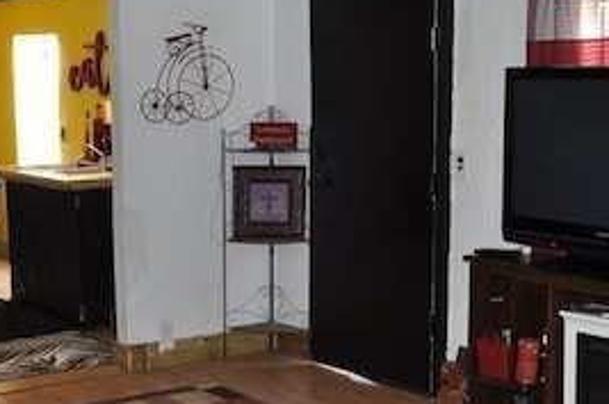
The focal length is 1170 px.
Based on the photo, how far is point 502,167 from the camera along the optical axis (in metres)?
4.99

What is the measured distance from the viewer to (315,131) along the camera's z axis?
19.9 feet

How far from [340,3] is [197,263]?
1.56 m

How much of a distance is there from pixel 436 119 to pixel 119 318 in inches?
77.3

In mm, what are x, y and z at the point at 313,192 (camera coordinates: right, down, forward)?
(45, -47, 6128)

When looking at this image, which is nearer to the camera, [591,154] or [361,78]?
[591,154]

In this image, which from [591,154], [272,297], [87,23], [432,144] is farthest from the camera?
[87,23]

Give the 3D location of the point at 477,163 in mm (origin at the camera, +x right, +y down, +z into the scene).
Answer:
(765, -170, 5242)

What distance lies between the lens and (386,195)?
568 cm

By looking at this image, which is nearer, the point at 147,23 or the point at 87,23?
the point at 147,23

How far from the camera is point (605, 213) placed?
14.1 ft

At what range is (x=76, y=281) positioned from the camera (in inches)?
272

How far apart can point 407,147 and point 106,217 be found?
217cm

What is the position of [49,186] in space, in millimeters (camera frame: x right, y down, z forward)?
(-1561, -98, 7087)

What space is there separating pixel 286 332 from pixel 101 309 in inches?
49.2

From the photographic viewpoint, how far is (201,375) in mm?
5913

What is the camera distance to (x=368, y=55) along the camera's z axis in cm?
571

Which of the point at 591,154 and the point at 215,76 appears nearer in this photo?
the point at 591,154

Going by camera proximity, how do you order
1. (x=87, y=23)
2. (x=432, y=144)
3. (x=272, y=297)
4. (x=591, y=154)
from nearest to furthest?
(x=591, y=154) → (x=432, y=144) → (x=272, y=297) → (x=87, y=23)

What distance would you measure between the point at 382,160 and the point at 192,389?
4.71 feet

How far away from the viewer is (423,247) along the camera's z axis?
5.50 metres

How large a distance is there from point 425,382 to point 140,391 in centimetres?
137

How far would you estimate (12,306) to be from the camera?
7.56m
